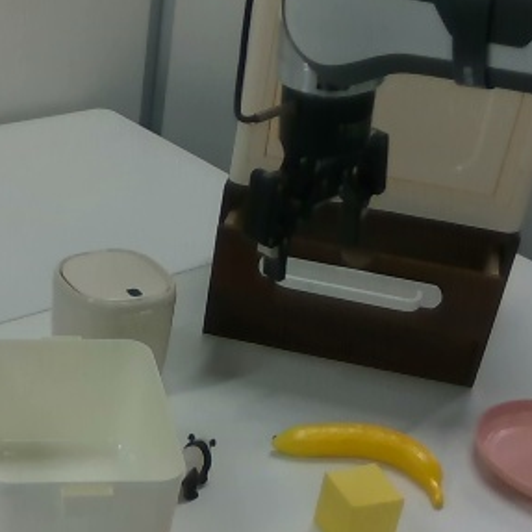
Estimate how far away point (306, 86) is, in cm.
87.1
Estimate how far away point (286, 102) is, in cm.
90.4
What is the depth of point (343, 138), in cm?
89.8
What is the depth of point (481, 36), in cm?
66.1
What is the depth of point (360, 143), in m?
0.91
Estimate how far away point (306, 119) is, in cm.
89.3
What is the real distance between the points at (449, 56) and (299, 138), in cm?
23.2
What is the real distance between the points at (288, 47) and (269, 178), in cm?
10.3
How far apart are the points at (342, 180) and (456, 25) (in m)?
0.29
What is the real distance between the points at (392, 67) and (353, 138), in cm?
18.7
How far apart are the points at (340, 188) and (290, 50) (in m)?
0.14
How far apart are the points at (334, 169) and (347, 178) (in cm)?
1.4
